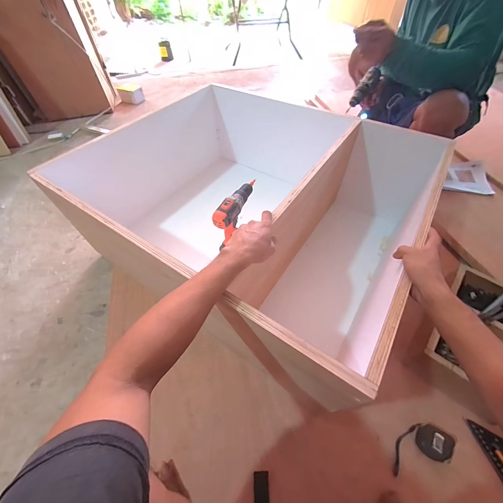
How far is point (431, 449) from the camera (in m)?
0.51
